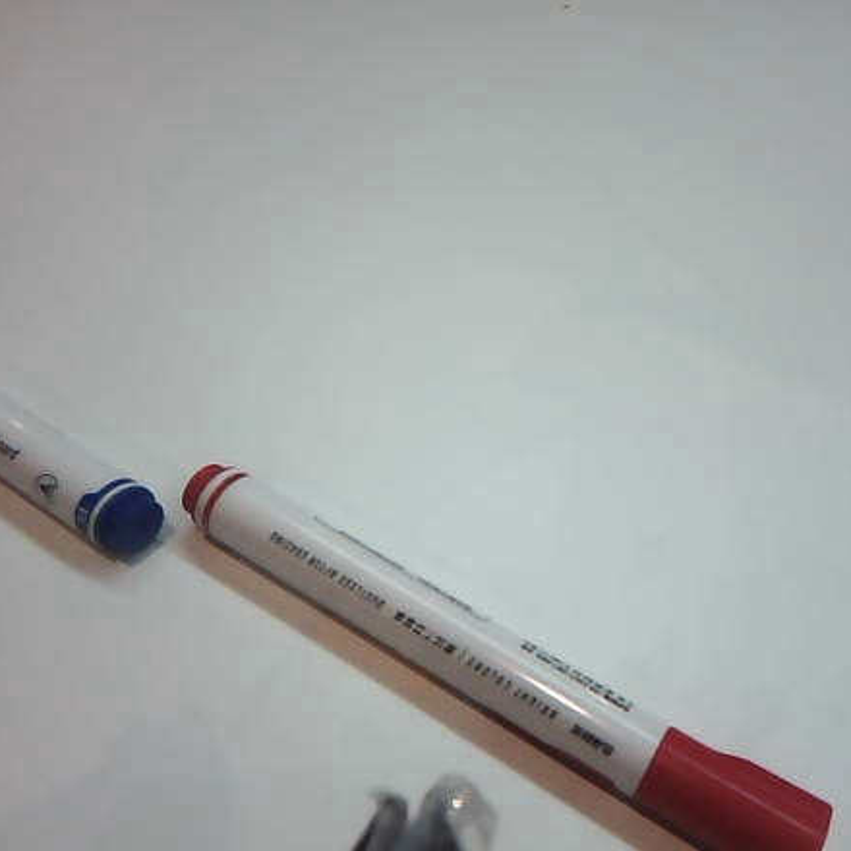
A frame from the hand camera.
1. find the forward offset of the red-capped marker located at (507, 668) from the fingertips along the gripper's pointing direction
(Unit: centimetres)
Roughly 6.1 cm ahead of the tips.
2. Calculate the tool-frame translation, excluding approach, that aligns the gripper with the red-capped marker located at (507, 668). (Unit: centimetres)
Shift 0.9 cm to the right and 4.0 cm down.
